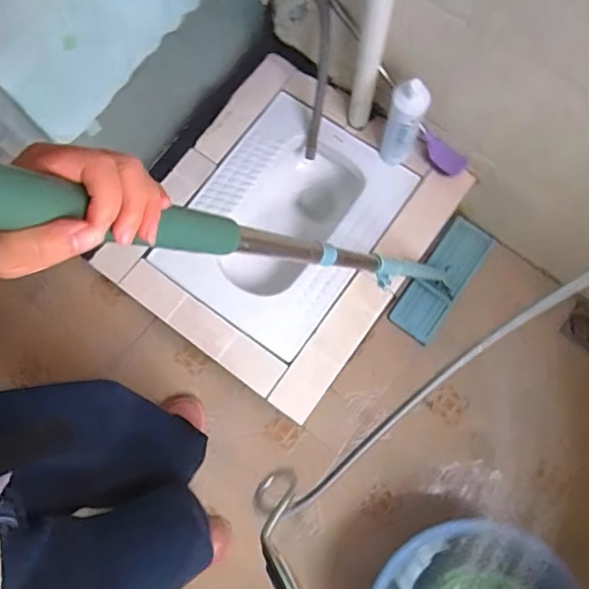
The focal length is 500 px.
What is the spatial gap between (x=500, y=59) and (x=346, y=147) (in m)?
0.44

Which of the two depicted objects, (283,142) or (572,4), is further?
(283,142)

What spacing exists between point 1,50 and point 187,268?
533mm

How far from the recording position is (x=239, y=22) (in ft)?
3.78

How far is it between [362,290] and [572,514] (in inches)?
28.86

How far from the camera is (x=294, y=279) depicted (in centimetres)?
117.3

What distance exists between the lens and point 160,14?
3.020 ft

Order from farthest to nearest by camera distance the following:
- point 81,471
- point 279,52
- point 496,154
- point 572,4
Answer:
point 279,52
point 496,154
point 572,4
point 81,471

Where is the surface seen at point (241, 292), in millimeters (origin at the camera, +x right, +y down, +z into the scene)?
(-122, -6, 1172)

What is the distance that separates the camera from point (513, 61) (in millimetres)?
913

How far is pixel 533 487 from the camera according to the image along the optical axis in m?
1.24

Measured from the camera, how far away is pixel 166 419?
106.8cm

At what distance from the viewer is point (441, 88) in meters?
1.01

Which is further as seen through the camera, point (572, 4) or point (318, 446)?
point (318, 446)

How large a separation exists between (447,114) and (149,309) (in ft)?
2.58

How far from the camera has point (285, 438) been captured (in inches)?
50.14

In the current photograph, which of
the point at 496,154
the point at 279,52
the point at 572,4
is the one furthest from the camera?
the point at 279,52

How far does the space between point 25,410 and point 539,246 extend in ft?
3.83

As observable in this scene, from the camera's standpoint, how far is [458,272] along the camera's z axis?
1325 millimetres

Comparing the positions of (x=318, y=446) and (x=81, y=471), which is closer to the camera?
(x=81, y=471)

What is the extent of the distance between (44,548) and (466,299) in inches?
42.75

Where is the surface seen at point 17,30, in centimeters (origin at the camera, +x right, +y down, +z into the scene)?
(-44.5, -42.4, 81.0)

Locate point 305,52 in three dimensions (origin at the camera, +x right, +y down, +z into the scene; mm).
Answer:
(25, -565, 1178)
